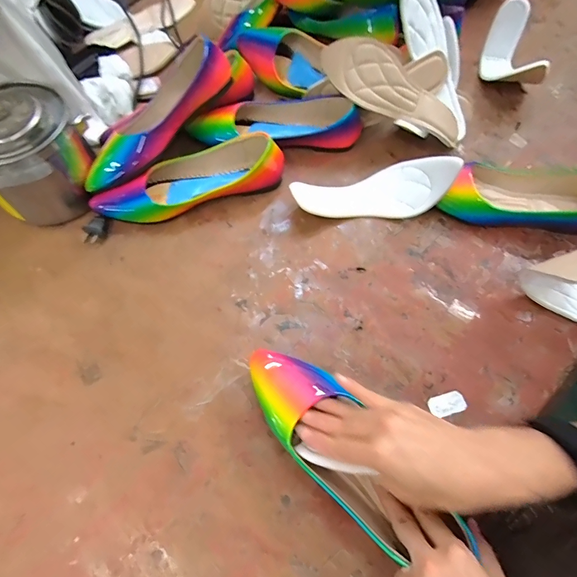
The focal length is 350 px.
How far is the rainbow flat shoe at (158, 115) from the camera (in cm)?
47.7
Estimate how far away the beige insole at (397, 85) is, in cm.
48.7
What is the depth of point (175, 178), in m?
0.444
